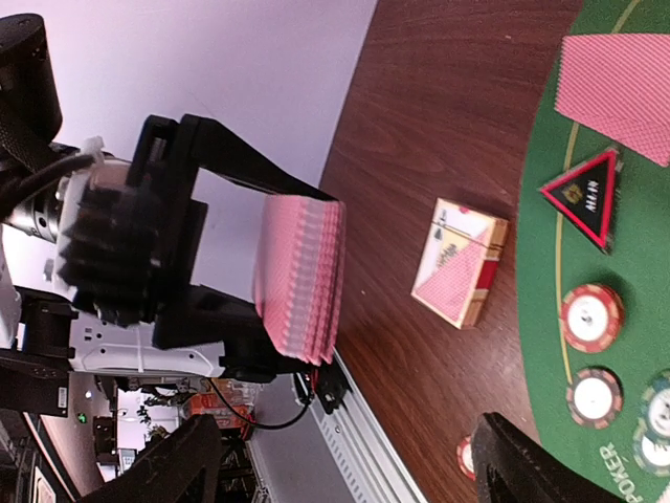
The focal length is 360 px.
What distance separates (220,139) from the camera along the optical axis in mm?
145

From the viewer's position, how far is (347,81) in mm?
523

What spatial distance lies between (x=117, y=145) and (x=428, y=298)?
494mm

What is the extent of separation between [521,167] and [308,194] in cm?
17.4

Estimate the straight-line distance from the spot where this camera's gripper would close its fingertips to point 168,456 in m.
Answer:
0.05

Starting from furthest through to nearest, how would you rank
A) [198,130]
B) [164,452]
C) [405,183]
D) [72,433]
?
[72,433], [405,183], [198,130], [164,452]

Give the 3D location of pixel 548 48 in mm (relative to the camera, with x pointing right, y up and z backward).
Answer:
(162, 156, -213)

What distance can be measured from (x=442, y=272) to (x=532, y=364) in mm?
105

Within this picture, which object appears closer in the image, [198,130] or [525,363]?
[198,130]

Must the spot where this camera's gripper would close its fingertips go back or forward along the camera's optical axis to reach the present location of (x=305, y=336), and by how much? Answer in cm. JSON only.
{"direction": "forward", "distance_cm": 3.9}

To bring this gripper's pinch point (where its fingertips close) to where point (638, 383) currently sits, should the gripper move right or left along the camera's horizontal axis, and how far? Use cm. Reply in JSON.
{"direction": "right", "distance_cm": 17.4}

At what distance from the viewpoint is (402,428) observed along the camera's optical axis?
335mm

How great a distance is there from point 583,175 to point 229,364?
1.347ft

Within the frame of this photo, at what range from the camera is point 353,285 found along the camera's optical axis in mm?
446

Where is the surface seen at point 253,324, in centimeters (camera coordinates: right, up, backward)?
(-4.3, -3.7, -16.9)

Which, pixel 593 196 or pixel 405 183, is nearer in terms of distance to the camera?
pixel 593 196

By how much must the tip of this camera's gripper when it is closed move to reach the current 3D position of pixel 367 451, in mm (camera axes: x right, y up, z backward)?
(32, -189, -288)

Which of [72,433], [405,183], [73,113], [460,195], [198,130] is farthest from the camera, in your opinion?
[72,433]

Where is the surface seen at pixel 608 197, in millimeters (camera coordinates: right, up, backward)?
(161, 31, -169)

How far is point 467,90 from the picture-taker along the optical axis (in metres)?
0.29

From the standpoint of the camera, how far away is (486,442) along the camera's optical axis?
0.09 meters

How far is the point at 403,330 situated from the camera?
352mm

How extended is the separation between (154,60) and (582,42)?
1.695 feet

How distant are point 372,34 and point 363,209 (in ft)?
0.85

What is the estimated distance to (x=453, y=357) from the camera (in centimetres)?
28.8

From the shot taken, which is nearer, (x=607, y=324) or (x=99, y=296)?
(x=99, y=296)

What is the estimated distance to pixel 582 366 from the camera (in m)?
0.18
